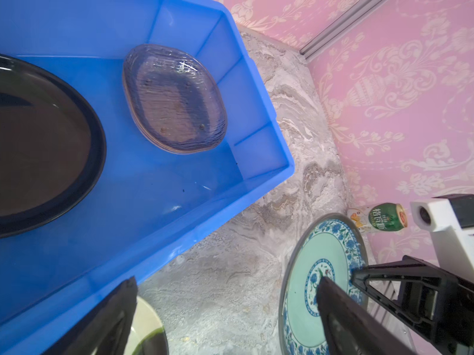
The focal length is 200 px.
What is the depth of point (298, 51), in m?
0.691
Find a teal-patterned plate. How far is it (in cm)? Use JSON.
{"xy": [328, 253], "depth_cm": 21.9}
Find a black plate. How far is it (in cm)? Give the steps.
Location: (26, 144)
Edge pixels: (25, 61), (25, 231)
Apparent size = 231 − 61 = 170 px
Actual size ≈ 14.2 cm
Distance = focal length × actual size / apparent size = 200 × 14.2 / 170 = 16.7 cm
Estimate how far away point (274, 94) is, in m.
0.487
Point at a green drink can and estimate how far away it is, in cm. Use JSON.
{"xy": [384, 217], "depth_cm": 46.7}
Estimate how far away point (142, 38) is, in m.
0.251
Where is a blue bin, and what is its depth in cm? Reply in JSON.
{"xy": [26, 282], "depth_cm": 16.7}
